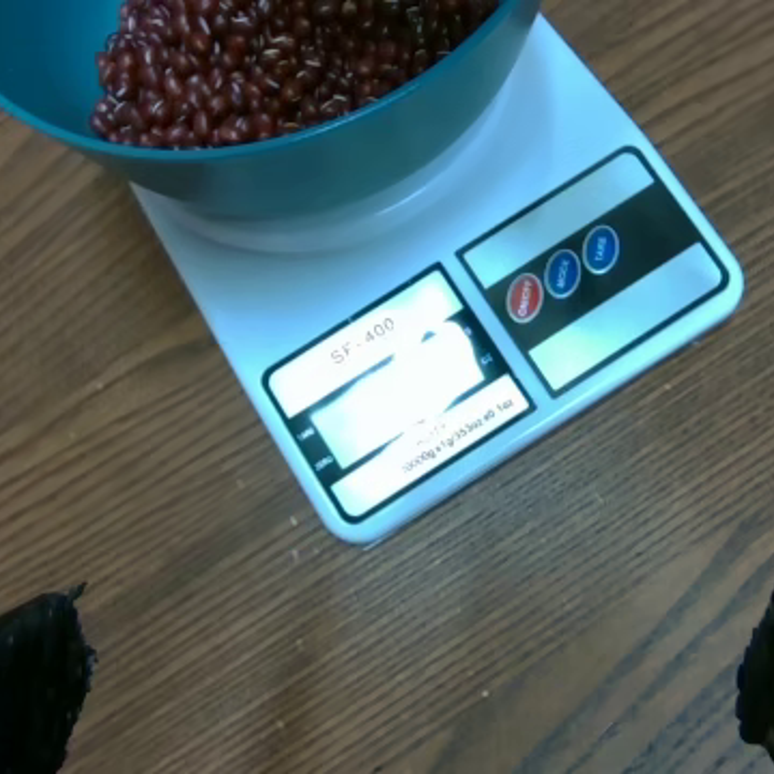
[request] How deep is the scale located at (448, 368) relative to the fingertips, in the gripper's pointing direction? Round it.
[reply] Approximately 5 inches.
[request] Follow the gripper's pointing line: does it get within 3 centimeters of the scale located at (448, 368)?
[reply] yes
